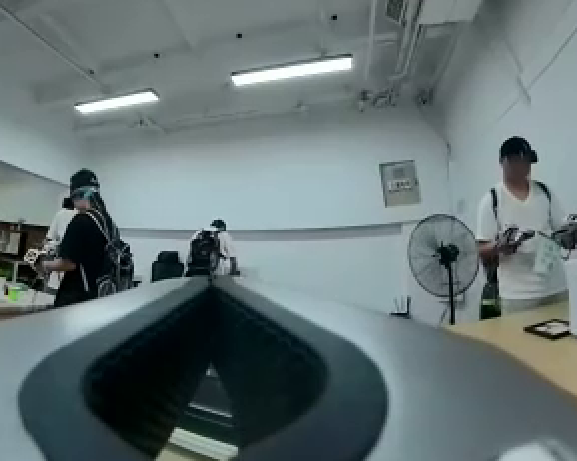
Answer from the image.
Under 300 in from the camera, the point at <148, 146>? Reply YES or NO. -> YES
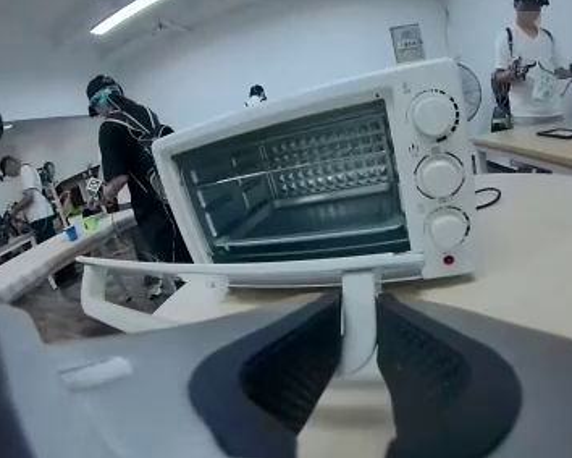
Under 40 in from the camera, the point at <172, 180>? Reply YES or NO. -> YES
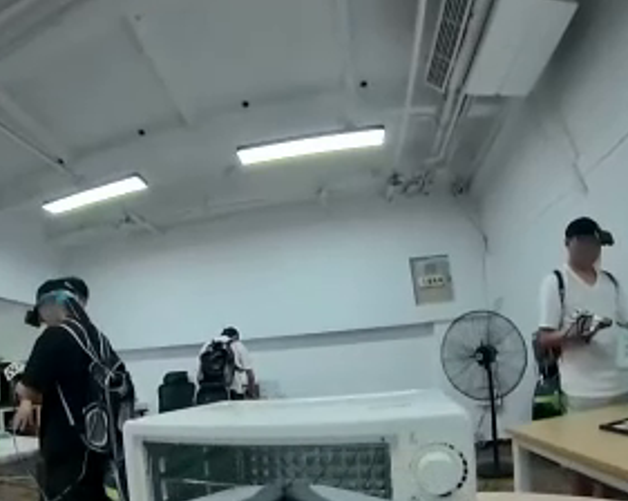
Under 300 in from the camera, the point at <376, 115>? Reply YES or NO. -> YES
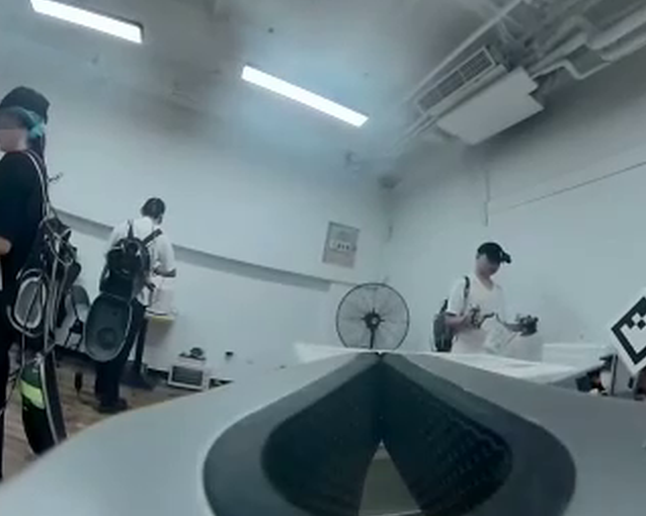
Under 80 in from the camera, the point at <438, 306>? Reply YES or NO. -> NO
